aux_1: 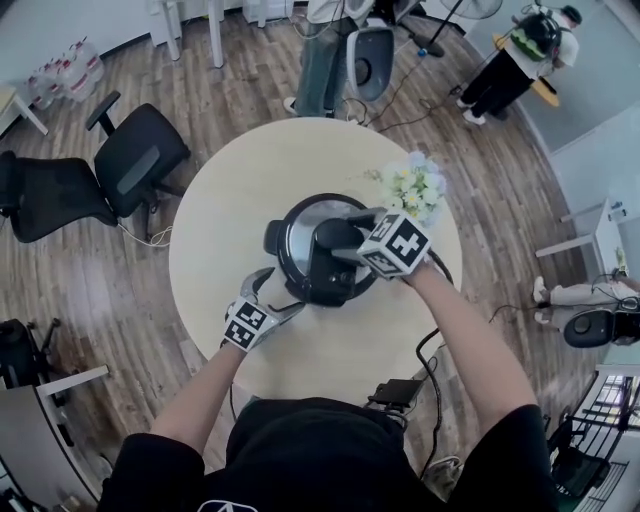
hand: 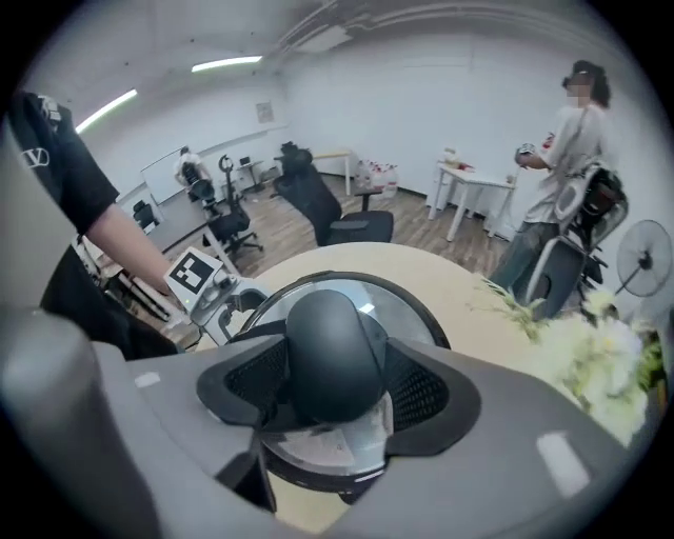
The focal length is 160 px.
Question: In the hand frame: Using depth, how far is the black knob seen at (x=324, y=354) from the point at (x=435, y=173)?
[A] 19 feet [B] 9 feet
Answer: B

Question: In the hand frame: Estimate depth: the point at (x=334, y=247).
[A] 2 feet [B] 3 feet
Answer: A

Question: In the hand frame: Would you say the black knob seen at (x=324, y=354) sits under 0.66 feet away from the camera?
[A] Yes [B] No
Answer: A

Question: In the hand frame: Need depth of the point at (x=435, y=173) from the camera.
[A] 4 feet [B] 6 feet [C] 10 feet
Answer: B

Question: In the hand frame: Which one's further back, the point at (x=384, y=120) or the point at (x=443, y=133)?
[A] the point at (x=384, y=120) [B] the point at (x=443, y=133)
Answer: A

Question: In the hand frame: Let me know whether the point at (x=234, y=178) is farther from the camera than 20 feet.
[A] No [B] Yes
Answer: A

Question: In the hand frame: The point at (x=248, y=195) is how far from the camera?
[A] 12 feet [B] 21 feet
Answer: A

